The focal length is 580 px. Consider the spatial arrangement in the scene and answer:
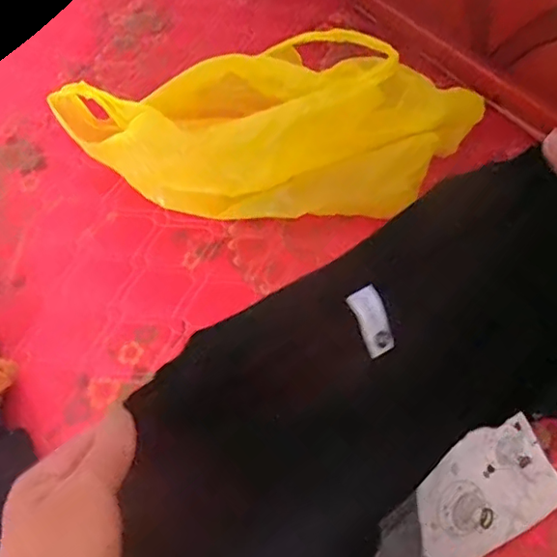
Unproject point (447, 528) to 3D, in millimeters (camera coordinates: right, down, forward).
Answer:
(214, 317, 734)

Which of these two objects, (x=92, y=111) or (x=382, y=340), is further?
(x=92, y=111)

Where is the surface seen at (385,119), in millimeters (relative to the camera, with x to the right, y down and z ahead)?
(192, -285, 1031)

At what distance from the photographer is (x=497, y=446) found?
0.802m

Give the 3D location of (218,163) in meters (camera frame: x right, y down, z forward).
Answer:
(-0.107, -0.205, 1.029)

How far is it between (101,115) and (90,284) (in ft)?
1.006

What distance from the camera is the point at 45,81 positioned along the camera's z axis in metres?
1.271

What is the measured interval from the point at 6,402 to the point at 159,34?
3.859ft

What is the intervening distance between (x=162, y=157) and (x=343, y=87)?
1.123 ft

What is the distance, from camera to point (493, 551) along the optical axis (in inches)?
28.44

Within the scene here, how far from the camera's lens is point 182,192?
3.474ft

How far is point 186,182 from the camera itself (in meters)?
1.049

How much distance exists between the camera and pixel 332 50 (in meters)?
1.042

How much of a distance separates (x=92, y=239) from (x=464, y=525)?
76.1cm

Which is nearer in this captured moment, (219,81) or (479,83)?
(219,81)

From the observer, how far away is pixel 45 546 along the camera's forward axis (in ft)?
0.785

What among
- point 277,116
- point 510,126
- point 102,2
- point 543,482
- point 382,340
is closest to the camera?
point 382,340

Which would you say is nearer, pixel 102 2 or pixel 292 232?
pixel 292 232

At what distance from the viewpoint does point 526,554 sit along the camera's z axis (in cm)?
73.1

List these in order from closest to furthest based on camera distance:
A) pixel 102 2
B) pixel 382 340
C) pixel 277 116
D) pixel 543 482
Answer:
pixel 382 340, pixel 543 482, pixel 277 116, pixel 102 2

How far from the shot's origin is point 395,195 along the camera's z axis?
104.3cm

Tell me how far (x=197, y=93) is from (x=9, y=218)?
1.402 feet

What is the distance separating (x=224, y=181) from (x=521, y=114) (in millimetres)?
703
